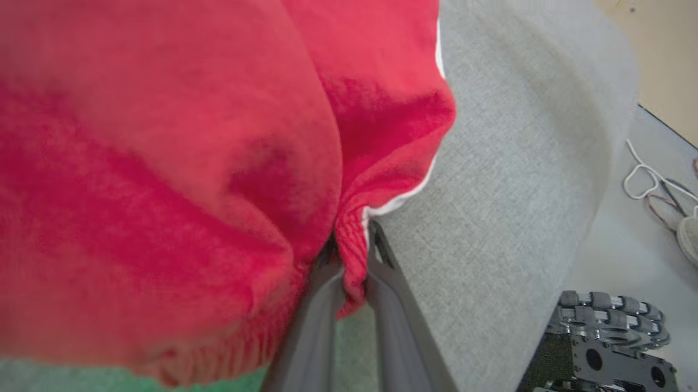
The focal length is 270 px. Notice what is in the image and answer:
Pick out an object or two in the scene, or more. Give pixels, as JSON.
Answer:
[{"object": "garment", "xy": [163, 164]}]

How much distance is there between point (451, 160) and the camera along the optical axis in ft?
0.457
